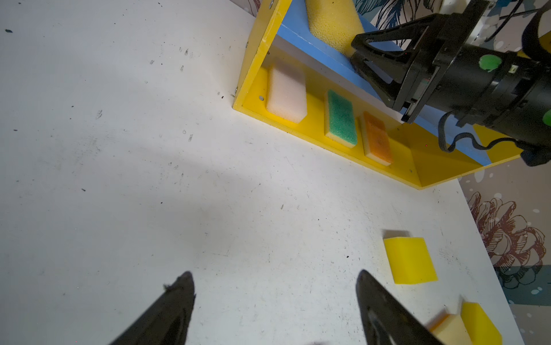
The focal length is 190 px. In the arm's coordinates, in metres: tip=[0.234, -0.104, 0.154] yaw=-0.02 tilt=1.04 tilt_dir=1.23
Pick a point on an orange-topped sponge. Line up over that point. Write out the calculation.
Orange-topped sponge: pixel (376, 140)
Where the gripper would land: (207, 281)
Offset right in the picture: about 0.322 m
Offset up in the picture: about 0.254 m
Picture right, in the arm's axes = (cos(yaw), sin(yaw)) = (cos(-0.02), sin(-0.02)) = (1.000, -0.020)
Picture up, in the arm's axes = (-sin(yaw), cos(yaw)) = (0.020, 1.000)
Move = offset right * picture right + offset up * picture up = 0.322 * (1.000, -0.020) + 0.254 * (0.020, 1.000) = (0.327, 0.248) m
New position = tip + move = (0.234, -0.104) + (0.327, 0.248) = (0.561, 0.144) m
Distance to move = sqrt(0.327^2 + 0.248^2) = 0.410 m
Lined up before moving (within 0.02 m)? 0.410 >= 0.02, so no
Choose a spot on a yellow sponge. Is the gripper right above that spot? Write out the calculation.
Yellow sponge: pixel (333, 19)
Where the gripper would land: (207, 281)
Offset right in the picture: about 0.073 m
Offset up in the picture: about 0.253 m
Picture right, in the arm's axes = (cos(yaw), sin(yaw)) = (cos(-0.02), sin(-0.02)) = (1.000, -0.020)
Picture up, in the arm's axes = (-sin(yaw), cos(yaw)) = (0.020, 1.000)
Move = offset right * picture right + offset up * picture up = 0.073 * (1.000, -0.020) + 0.253 * (0.020, 1.000) = (0.078, 0.252) m
New position = tip + move = (0.234, -0.104) + (0.078, 0.252) = (0.312, 0.148) m
Distance to move = sqrt(0.078^2 + 0.252^2) = 0.264 m
Lined up (within 0.02 m)? 0.264 >= 0.02, so no
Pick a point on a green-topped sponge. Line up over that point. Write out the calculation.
Green-topped sponge: pixel (339, 120)
Where the gripper would land: (207, 281)
Offset right in the picture: about 0.217 m
Offset up in the picture: about 0.268 m
Picture right, in the arm's axes = (cos(yaw), sin(yaw)) = (cos(-0.02), sin(-0.02)) = (1.000, -0.020)
Picture up, in the arm's axes = (-sin(yaw), cos(yaw)) = (0.020, 1.000)
Move = offset right * picture right + offset up * picture up = 0.217 * (1.000, -0.020) + 0.268 * (0.020, 1.000) = (0.222, 0.264) m
New position = tip + move = (0.234, -0.104) + (0.222, 0.264) = (0.456, 0.160) m
Distance to move = sqrt(0.222^2 + 0.264^2) = 0.345 m
Lined up before moving (within 0.02 m)? 0.345 >= 0.02, so no
